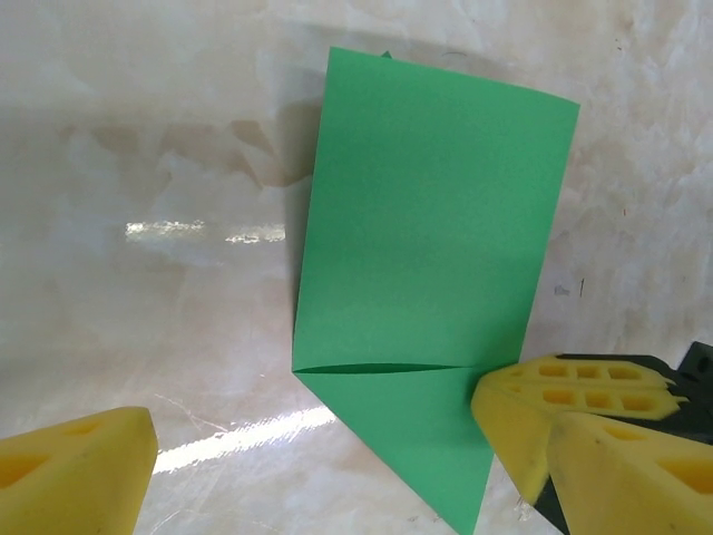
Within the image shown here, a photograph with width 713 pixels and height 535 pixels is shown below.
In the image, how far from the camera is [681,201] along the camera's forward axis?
294 millimetres

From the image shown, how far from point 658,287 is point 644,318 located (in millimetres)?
25

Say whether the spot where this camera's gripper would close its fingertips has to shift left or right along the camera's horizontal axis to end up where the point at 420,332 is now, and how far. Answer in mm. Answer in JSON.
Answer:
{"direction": "right", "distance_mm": 23}

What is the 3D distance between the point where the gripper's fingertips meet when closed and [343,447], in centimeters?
7.5

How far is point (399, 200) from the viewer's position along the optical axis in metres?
0.132

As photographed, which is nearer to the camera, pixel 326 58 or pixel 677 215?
pixel 326 58

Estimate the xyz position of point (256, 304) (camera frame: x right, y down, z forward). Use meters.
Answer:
(-0.029, 0.011, 0.138)

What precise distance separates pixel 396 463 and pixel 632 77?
0.246m

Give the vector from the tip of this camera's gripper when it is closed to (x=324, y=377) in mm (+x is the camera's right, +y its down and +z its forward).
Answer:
(-9, 1, 53)

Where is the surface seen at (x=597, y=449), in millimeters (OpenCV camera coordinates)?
(44, 31, 76)

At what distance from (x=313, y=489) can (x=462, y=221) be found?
108mm

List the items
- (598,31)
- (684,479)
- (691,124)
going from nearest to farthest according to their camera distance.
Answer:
(684,479)
(598,31)
(691,124)

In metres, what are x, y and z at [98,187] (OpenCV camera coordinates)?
(-0.064, -0.021, 0.112)

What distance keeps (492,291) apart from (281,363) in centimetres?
7.6

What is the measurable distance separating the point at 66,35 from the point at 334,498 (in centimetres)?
16.5

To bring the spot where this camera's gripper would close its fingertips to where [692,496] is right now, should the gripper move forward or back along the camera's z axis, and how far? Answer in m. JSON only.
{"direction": "back", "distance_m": 0.034}

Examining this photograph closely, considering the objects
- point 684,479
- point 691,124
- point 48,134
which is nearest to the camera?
point 684,479

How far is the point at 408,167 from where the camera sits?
0.427ft

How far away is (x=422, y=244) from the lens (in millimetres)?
139

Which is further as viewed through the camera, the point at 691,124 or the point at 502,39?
the point at 691,124

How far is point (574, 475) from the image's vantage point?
3.30 inches

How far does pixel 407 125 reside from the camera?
4.98 inches

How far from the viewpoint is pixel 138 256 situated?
0.118m

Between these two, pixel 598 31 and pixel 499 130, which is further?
pixel 598 31

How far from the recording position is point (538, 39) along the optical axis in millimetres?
200

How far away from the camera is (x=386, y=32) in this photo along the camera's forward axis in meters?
0.155

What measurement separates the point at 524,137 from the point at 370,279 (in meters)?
0.066
